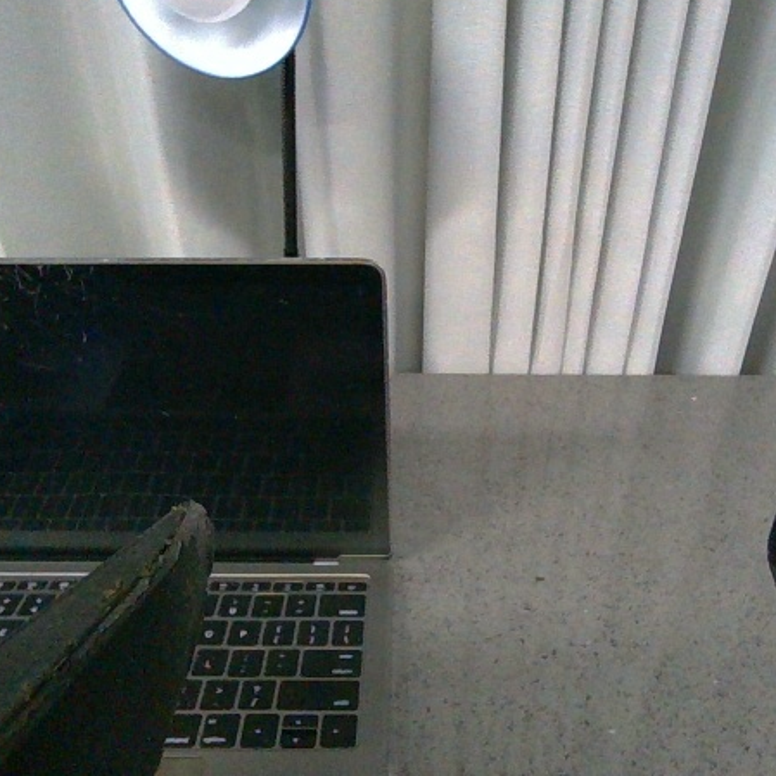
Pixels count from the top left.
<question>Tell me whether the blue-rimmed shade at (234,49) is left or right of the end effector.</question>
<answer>left</answer>
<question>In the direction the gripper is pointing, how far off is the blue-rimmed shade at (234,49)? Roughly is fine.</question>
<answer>roughly 0.35 meters</answer>
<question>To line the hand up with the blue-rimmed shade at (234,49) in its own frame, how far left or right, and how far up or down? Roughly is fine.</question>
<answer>0.12 meters left, 0.03 meters up</answer>
